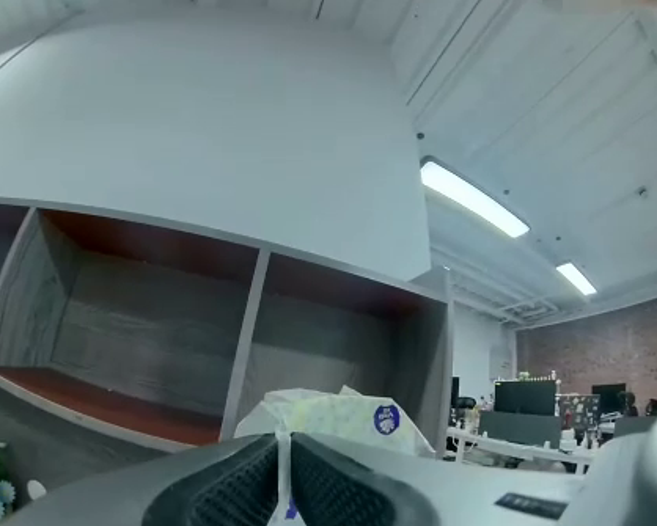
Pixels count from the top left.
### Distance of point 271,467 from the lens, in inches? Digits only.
3

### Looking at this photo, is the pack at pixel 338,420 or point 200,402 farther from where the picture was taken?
point 200,402

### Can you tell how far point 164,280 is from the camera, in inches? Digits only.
12

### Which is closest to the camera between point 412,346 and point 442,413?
point 442,413

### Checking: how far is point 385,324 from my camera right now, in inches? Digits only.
16

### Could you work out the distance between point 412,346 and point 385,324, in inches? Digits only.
3

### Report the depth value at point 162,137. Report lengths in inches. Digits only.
17

